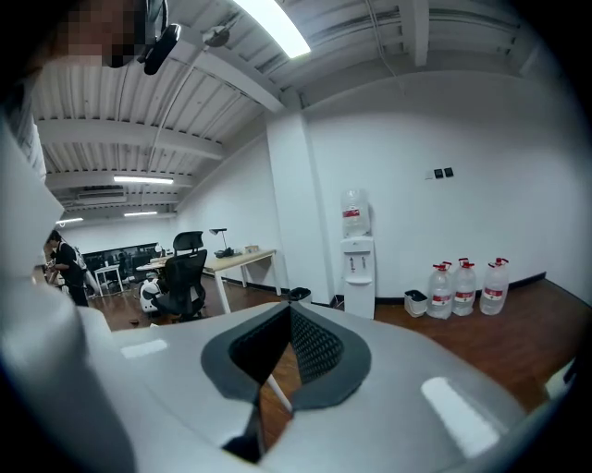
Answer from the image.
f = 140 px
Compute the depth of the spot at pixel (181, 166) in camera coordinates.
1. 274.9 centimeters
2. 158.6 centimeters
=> 1. 274.9 centimeters
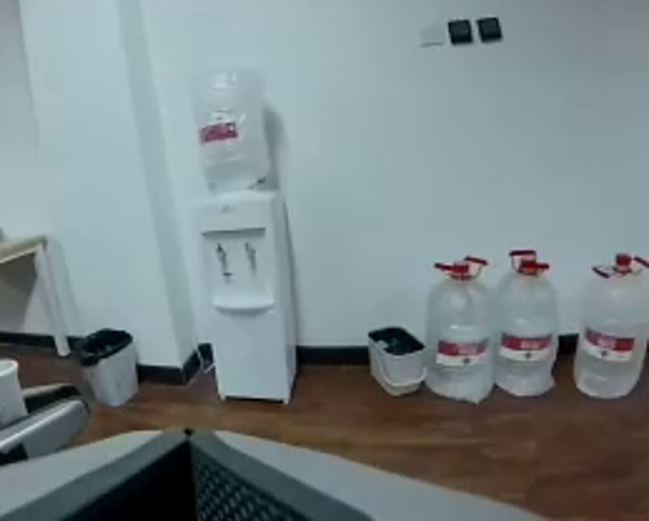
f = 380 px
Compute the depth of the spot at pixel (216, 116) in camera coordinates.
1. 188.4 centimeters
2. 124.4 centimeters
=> 2. 124.4 centimeters
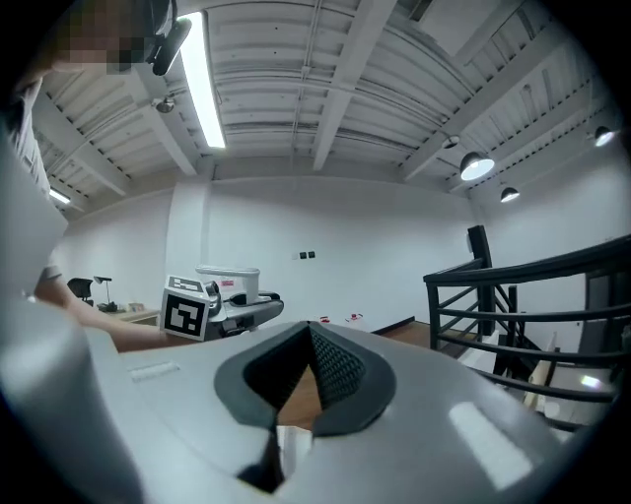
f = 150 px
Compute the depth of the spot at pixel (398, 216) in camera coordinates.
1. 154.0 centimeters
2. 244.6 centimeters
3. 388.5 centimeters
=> 2. 244.6 centimeters
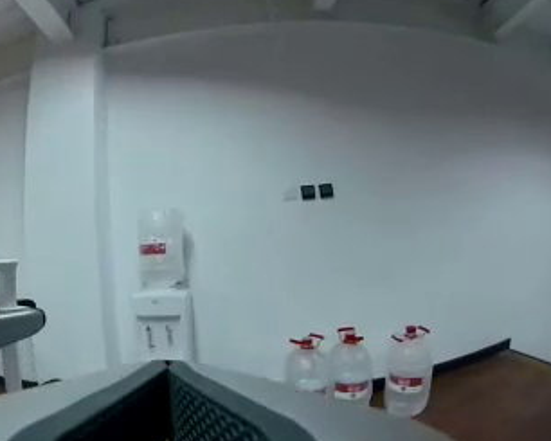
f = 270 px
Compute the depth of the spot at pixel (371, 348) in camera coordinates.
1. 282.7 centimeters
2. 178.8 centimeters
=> 2. 178.8 centimeters
